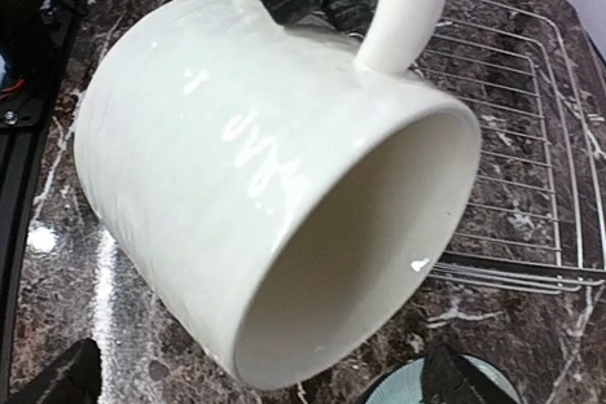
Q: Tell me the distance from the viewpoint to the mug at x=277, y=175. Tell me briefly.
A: The range from the camera to the mug is 80mm.
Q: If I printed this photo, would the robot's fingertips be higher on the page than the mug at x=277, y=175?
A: No.
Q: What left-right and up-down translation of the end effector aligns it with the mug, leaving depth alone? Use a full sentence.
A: For a straight-on approach to the mug, shift the end effector 3mm to the right and 48mm up.
